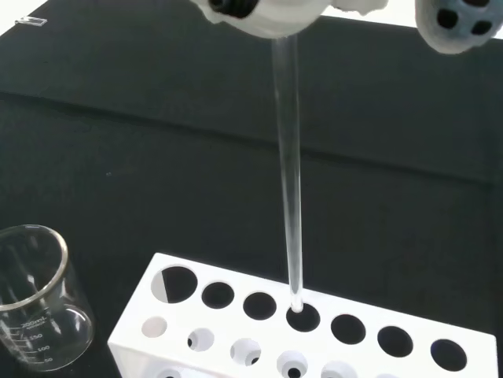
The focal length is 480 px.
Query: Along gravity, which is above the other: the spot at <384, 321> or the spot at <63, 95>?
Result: The spot at <384, 321>
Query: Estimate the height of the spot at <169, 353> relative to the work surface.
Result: 8.6 centimetres
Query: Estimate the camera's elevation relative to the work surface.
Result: 36.0 centimetres
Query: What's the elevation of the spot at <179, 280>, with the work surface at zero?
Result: 7.6 centimetres
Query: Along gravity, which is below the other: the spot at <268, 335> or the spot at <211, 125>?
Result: The spot at <211, 125>
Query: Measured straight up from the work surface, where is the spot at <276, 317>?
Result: 8.7 centimetres
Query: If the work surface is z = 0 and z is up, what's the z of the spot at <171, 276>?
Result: 7.8 centimetres
